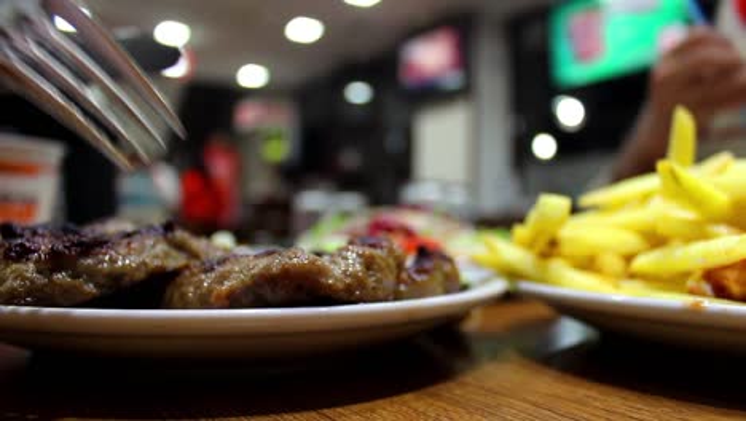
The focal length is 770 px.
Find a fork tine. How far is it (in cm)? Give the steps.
Pixel: (93, 74)
Opposite edges: (34, 19), (164, 142)
Apparent span = sqrt((164 - 34)^2 + (142 - 19)^2) = 179 px
Physical span ≈ 4.9 cm
Depth = focal length * physical span / apparent span = 770 * 4.9 / 179 = 21.1 cm
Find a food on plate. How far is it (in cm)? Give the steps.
Pixel: (314, 278)
Opposite edges: (168, 291), (455, 268)
Apparent span = sqrt((455 - 168)^2 + (291 - 268)^2) = 288 px
Physical span ≈ 7.7 cm
Depth = focal length * physical span / apparent span = 770 * 7.7 / 288 = 20.6 cm
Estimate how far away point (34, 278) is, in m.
0.204
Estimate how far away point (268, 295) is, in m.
0.206
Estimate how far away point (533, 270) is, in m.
0.236
